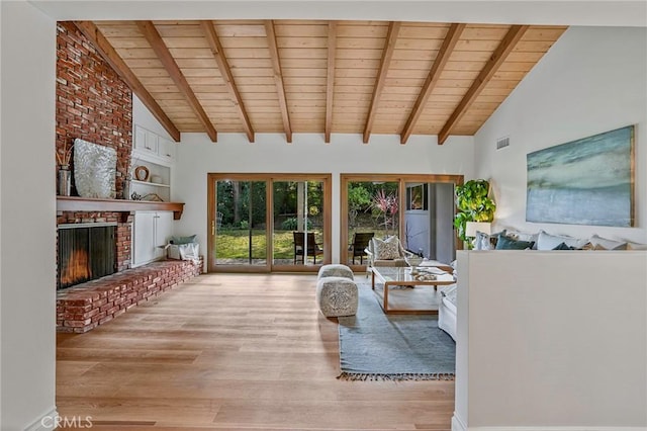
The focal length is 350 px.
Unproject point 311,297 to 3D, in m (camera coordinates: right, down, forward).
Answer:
(-0.17, 1.18, 4.96)

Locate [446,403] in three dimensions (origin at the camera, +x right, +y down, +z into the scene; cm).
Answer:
(80, 122, 225)

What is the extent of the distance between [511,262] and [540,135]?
154 inches

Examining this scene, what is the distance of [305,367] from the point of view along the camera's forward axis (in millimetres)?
2736

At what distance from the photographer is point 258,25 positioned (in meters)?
4.24

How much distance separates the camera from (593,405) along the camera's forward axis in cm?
181

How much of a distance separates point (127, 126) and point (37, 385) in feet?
14.6

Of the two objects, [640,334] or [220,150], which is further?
[220,150]

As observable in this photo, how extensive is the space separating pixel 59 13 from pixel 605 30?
15.7 ft

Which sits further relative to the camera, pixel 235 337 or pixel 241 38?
pixel 241 38

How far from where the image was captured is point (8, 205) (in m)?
1.67

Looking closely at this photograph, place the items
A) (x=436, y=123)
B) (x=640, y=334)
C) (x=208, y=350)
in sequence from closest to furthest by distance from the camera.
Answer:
(x=640, y=334) < (x=208, y=350) < (x=436, y=123)

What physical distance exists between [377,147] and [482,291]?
17.9 feet

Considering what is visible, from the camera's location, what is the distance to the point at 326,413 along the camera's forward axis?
2139mm

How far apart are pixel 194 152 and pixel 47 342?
5415 mm

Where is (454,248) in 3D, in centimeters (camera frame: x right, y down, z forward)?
(268, 67, 708)

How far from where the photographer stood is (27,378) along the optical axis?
1798 millimetres

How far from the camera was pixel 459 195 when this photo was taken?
643cm

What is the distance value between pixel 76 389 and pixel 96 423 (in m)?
0.53

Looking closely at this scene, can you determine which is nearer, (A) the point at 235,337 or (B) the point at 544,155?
(A) the point at 235,337

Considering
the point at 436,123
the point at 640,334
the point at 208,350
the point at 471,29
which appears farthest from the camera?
the point at 436,123

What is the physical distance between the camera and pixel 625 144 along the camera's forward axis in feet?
11.0

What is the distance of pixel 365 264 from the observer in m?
7.00
